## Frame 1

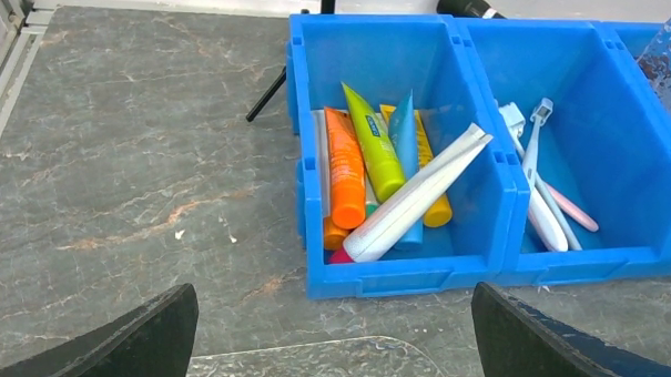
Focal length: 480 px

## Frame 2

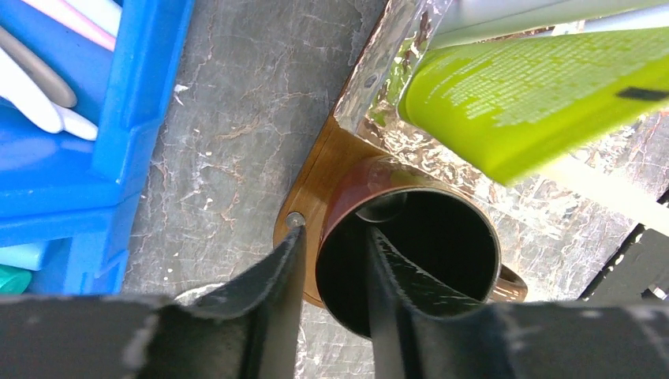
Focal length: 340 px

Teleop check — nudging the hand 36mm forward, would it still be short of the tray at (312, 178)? Yes.
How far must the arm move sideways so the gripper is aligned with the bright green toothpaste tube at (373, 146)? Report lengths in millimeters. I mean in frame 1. right by 32
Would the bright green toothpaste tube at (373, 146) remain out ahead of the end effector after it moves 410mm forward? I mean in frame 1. No.
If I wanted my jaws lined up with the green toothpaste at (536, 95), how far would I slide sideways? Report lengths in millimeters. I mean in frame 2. right by 38
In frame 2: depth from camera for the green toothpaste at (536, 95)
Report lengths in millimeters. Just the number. 62
